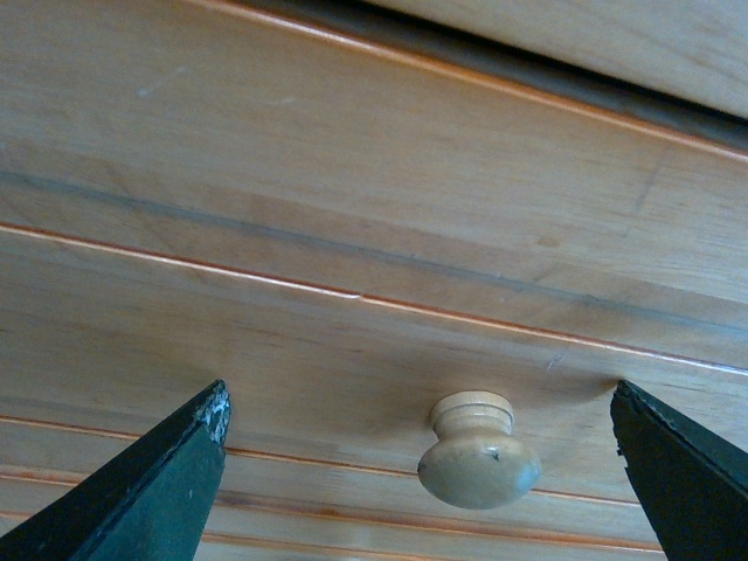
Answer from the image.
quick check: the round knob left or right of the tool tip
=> right
